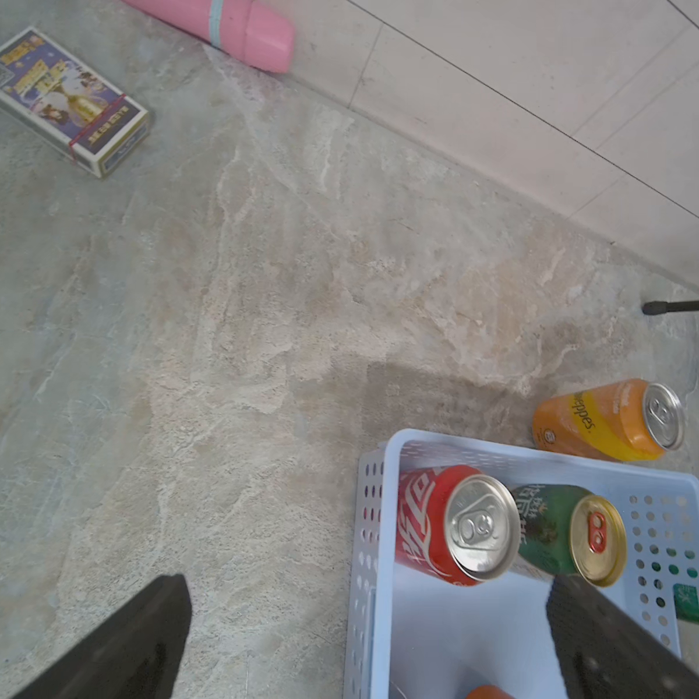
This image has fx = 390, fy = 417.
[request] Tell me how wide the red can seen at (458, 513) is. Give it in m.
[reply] Something like 0.07 metres.
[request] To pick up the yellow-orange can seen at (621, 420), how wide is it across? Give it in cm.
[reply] Roughly 6 centimetres.
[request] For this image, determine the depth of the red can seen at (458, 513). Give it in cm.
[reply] It's about 22 centimetres away.
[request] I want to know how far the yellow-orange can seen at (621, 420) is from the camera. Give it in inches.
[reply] Depth: 12 inches.
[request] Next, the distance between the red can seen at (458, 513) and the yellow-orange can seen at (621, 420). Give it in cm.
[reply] Estimated: 18 centimetres.
